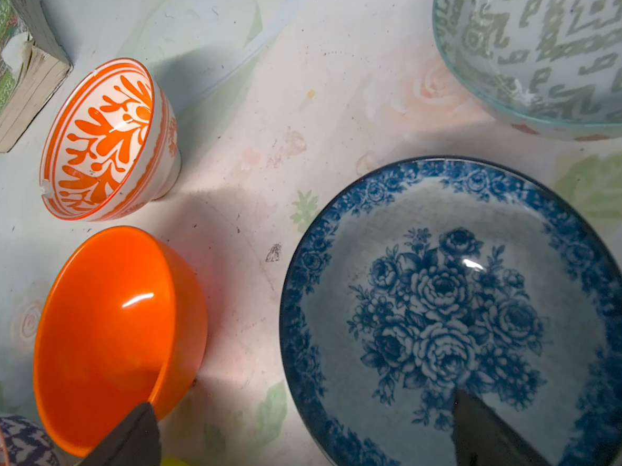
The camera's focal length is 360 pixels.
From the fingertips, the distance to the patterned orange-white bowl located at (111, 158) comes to 10.0 inches.
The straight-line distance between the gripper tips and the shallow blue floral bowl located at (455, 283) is 4.1 inches.
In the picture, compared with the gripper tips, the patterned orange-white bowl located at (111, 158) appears higher.
